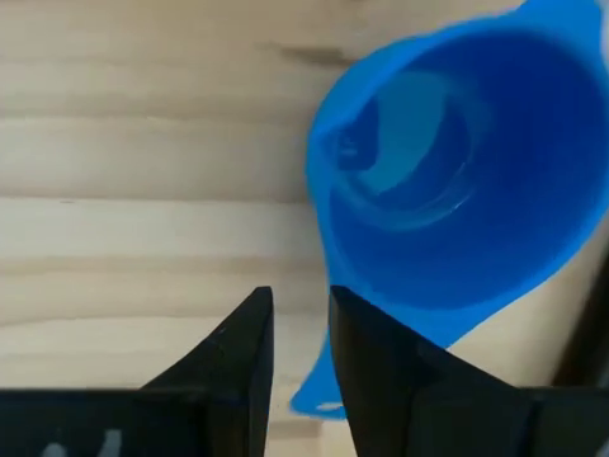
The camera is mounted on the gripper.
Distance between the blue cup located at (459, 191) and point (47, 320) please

~17.3 cm

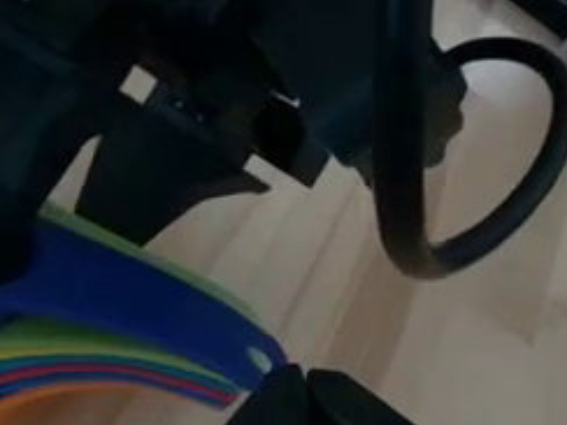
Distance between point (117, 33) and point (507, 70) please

~37.3 cm

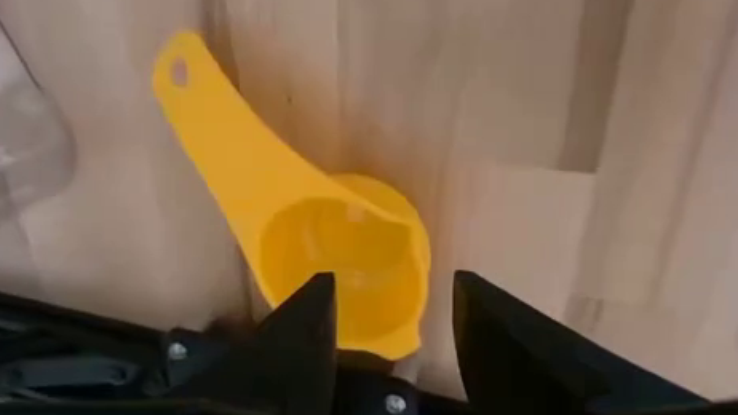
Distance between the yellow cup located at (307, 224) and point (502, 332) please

~12.7 cm

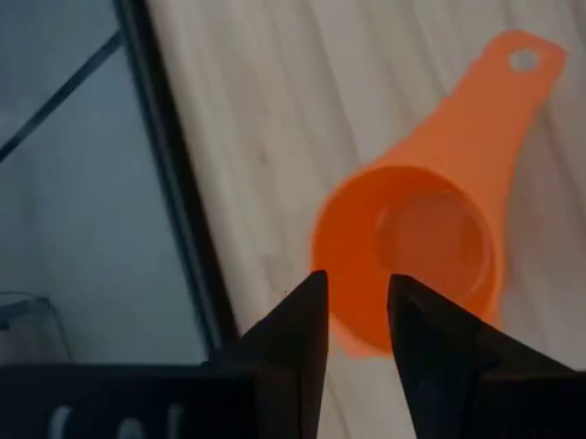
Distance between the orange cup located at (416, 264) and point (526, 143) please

~8.0 cm

